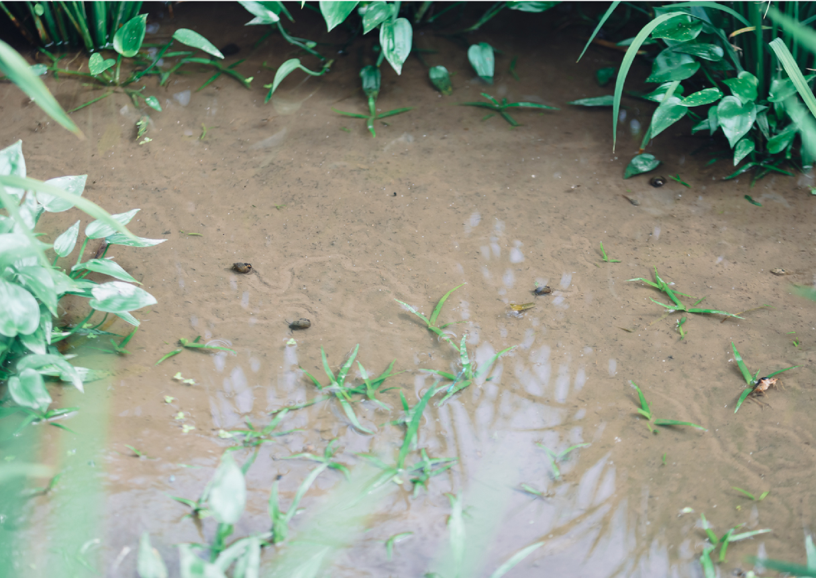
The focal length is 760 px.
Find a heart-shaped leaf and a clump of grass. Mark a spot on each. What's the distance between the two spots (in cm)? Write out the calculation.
Heart-shaped leaf: pixel (120, 297), depth: about 75.2 cm
Clump of grass: pixel (505, 107), depth: about 111.6 cm
Offset in the image plane: about 51.0 cm
Depth offset = 111.6 - 75.2 = 36.4 cm
Distance = sqrt(offset in the image plane^2 + depth offset^2) = sqrt(51.0^2 + 36.4^2) = 62.7 cm
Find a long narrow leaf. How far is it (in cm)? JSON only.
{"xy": [628, 64], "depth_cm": 84.6}
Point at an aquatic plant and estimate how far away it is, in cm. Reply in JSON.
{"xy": [751, 378], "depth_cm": 80.0}
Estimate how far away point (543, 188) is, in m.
1.006
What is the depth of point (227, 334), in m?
0.830
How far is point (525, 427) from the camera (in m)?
0.769
